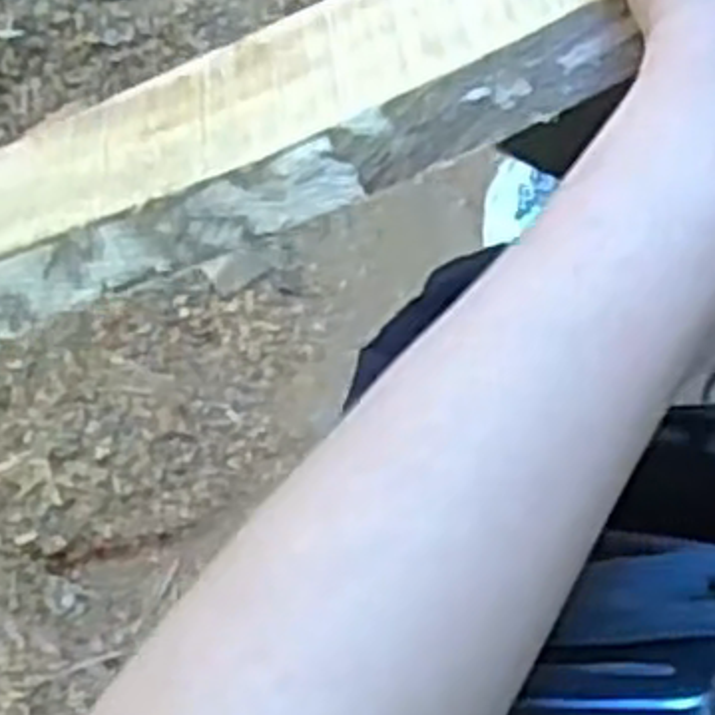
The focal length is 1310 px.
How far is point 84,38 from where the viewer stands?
1.16 metres

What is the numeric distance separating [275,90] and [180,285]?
84.2cm

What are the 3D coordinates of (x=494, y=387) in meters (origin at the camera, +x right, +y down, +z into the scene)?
(0.025, 0.005, 0.237)

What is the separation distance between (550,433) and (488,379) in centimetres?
1.5

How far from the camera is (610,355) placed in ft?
0.81

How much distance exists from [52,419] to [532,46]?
3.145ft

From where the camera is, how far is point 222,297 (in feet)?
3.95

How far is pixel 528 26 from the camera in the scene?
342 millimetres

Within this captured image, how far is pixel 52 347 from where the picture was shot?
4.016 feet

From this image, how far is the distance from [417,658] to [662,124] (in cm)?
13.0

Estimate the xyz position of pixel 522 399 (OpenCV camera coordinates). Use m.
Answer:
(0.030, 0.007, 0.235)

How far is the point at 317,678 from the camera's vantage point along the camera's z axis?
20.3 cm

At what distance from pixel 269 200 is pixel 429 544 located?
16.6cm

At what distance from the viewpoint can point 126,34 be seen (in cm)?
115.6

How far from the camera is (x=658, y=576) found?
286 millimetres

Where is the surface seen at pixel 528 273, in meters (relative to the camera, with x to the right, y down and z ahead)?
(0.033, -0.016, 0.254)

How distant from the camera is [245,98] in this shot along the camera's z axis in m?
0.38
